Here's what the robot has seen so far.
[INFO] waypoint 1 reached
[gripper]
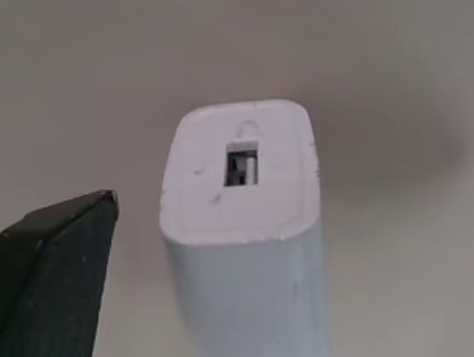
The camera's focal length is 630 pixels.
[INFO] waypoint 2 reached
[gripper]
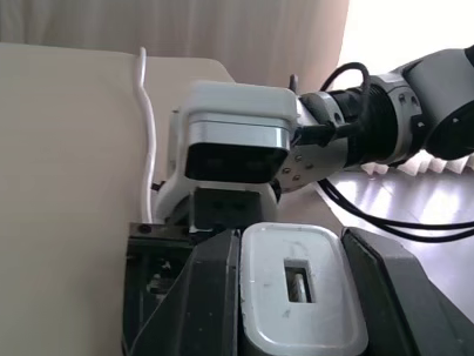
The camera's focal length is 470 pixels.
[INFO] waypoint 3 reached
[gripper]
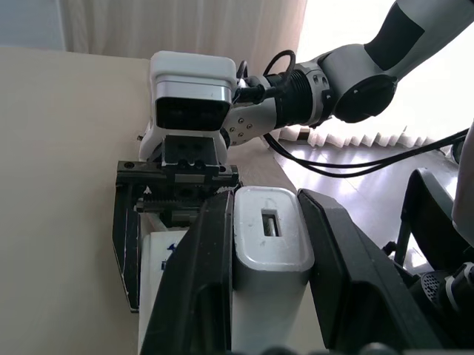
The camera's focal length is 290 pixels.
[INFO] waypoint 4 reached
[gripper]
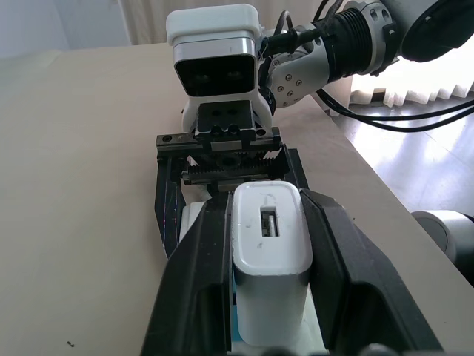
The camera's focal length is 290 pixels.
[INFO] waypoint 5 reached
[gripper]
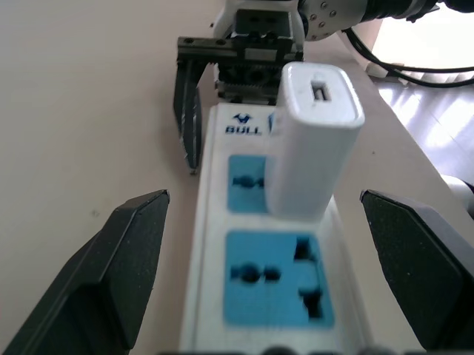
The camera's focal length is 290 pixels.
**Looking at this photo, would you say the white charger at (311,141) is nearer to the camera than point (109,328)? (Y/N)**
N

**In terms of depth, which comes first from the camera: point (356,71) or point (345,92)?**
point (345,92)

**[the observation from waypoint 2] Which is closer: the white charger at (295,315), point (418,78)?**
the white charger at (295,315)

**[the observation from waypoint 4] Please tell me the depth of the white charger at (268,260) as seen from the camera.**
about 76 mm

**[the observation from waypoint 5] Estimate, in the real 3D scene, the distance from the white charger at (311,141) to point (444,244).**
about 44 mm

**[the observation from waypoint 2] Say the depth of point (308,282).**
about 86 mm

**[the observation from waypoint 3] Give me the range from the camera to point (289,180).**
about 317 mm

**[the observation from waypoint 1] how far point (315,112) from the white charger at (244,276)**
about 39 mm

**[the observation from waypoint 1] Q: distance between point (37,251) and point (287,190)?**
about 37 mm

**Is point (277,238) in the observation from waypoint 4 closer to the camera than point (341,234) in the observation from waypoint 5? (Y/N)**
Y

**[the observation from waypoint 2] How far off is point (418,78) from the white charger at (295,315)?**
about 280 mm

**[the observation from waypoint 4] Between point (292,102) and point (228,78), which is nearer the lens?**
point (228,78)

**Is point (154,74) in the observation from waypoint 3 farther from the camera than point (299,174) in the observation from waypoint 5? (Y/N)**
Y

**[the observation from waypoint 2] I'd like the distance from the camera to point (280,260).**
about 90 mm

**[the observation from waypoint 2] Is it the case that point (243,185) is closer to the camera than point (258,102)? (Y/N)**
N

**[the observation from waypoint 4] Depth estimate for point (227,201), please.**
about 90 mm

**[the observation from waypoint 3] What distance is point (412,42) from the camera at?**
about 251 mm

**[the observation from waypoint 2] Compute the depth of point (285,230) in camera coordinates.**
about 99 mm

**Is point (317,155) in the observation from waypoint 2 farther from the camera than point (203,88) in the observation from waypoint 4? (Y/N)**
Y

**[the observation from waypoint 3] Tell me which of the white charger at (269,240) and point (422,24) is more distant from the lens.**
point (422,24)

